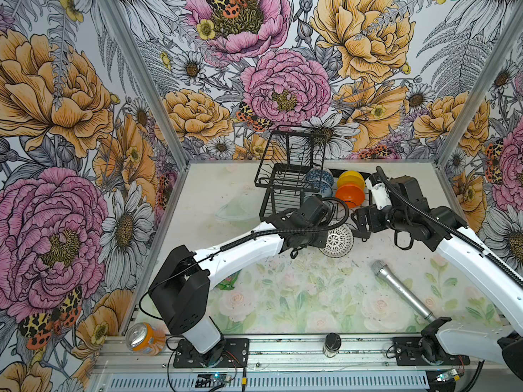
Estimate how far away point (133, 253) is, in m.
0.91
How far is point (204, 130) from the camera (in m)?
1.15
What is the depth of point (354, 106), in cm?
106.5
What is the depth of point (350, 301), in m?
0.85
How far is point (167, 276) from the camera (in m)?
0.46
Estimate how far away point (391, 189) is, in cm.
59.3
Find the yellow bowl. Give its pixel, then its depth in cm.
(348, 176), 105.1 cm
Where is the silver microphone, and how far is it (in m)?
(381, 268), 0.872 m
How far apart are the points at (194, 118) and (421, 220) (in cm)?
95.1
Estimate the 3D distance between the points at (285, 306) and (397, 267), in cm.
40.3
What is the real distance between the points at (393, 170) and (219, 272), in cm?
96.7
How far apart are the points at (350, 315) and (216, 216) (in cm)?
59.4
